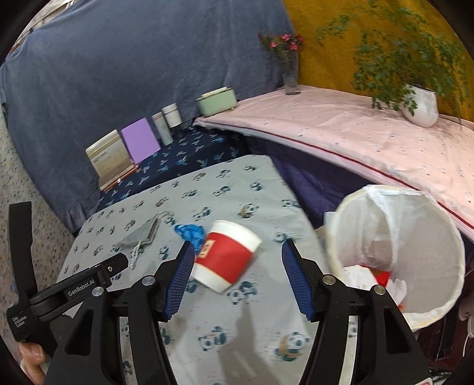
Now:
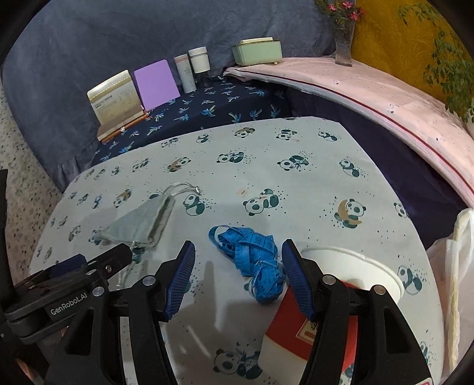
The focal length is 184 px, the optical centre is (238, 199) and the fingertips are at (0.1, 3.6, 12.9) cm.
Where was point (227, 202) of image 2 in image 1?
[185, 217]
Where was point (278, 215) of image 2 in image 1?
[209, 218]
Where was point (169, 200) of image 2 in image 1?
[157, 220]
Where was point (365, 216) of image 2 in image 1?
[257, 211]
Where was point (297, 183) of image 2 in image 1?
[222, 201]
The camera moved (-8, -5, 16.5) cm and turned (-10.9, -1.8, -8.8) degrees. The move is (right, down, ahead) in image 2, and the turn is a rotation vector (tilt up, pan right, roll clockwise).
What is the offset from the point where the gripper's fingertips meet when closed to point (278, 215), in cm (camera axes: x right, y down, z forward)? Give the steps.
Same point in image 1: (209, 218)
Lens distortion: small
With the camera's turn undone = (209, 218) rotated by (10.9, 1.8, 8.8) degrees = (215, 179)
Disparity in x = 215 - 278 = -63 px
Pixels from centre = 215 - 238 = -23 px
Depth = (focal length * move right - pixels from centre * move ahead) / disparity = (184 * (-8) - (-23) * 16.5) / (-63) = (-1472 - (-379.5)) / (-63) = -1092.5 / (-63) = 17.3 cm
Right of the camera ~ 3.9 cm
Down from the camera ~ 1.6 cm
From the fingertips = (right, down, depth) - fingertips = (3.9, 1.6, 17.3) - (0.1, 3.6, 12.9) = (3.8, -2.0, 4.4) cm
Is that point where the fingertips would close? no
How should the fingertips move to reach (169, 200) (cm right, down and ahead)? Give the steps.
Same point in image 1: (157, 220)
Lens distortion: too large to triangulate
Estimated depth ~ 20.3 cm
Right of the camera ~ -8.0 cm
Down from the camera ~ 0.1 cm
From the fingertips = (right, down, depth) - fingertips = (-8.0, 0.1, 20.3) - (0.1, 3.6, 12.9) = (-8.1, -3.5, 7.4) cm
Is that point where the fingertips would close? no
